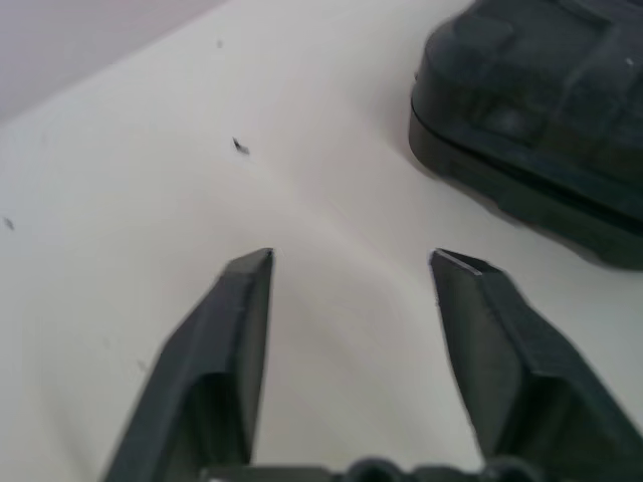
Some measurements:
(1) The surface at [199, 321]: more than 4.7 cm from the lens or not?
Solution: yes
(2) How far from the camera would you say the surface at [602, 145] is, in centimetres? No need to be exact. Tell me briefly.
Solution: 13 cm.
(3) I want to know how far the surface at [409, 145] is from the camera. Give it in centimetres. No need to be exact. Tell me briefly.
Solution: Estimated at 19 cm.
(4) What depth would a depth sensor at the camera report for the surface at [609, 90], in centimetres? No need to be exact. Tell me briefly.
Solution: 13 cm or so.
(5) camera to the surface at [492, 126] distance pls
Give it in centimetres. No need to be exact. Tell me briefly.
Solution: 15 cm.
(6) camera to the surface at [267, 266] distance pls
Give it in centimetres. No need to be exact. Tell me briefly.
Solution: Approximately 9 cm.
(7) Work out how far the surface at [455, 70] is from the camera's viewpoint. Give it in centimetres. No need to be exact. Tell me briefly.
Solution: Roughly 15 cm.
